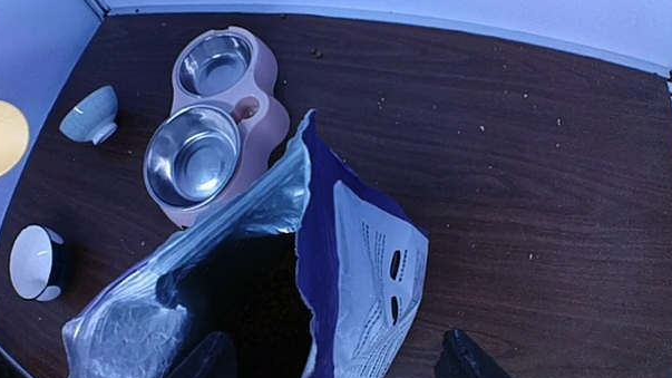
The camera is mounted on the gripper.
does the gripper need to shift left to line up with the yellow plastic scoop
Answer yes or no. Yes
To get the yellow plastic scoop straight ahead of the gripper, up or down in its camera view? In this camera frame, the fingers aim at the yellow plastic scoop once they move up.
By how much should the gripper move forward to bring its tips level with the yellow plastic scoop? To be level with the yellow plastic scoop, the gripper must still advance 10.6 cm.
